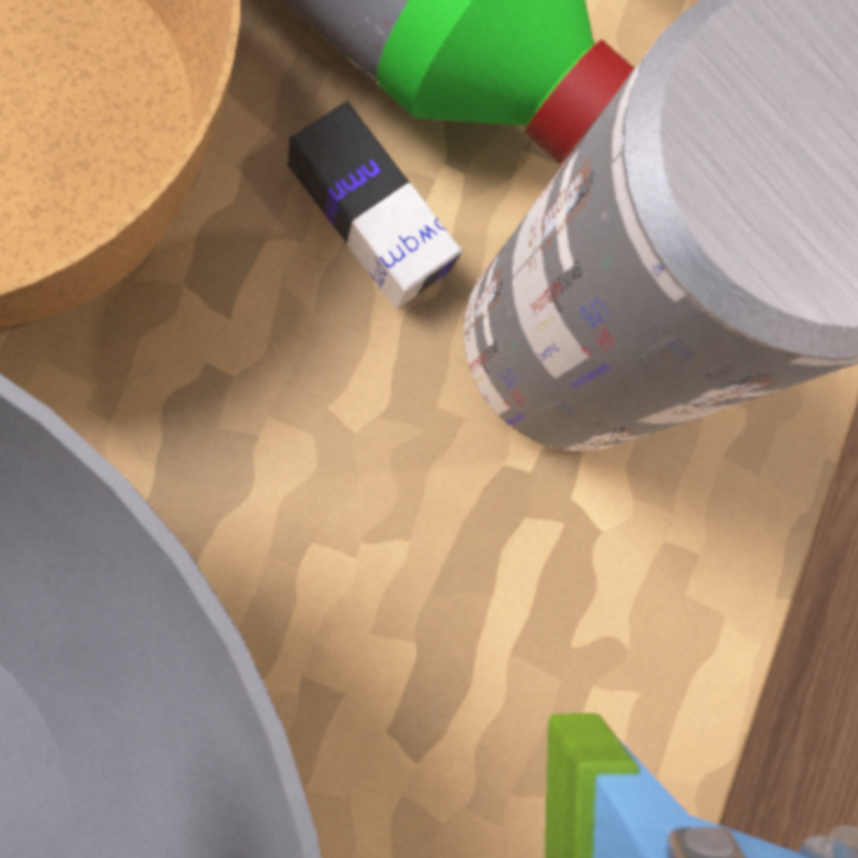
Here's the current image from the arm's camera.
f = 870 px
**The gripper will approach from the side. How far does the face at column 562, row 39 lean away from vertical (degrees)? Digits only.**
55

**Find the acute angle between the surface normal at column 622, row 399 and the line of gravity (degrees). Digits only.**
90

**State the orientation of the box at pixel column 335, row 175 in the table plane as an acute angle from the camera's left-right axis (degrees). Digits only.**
53

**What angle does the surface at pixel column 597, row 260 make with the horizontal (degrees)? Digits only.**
90

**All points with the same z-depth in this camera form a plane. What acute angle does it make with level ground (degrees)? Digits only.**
14

